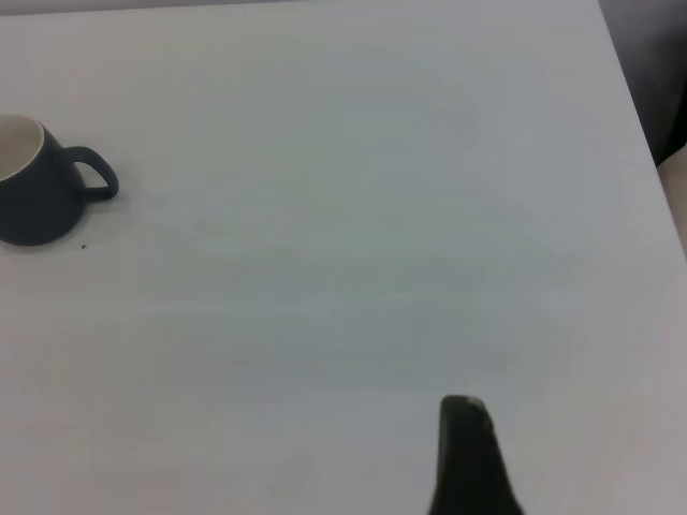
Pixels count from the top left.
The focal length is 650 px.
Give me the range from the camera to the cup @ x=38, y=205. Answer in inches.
21.3 inches
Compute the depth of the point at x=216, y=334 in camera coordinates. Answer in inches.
20.6 inches
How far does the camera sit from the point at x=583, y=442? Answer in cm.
46.1 centimetres
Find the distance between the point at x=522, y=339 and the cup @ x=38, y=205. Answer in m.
0.403 metres
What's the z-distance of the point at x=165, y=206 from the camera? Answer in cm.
59.5 centimetres
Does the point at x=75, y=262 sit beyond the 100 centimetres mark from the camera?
no
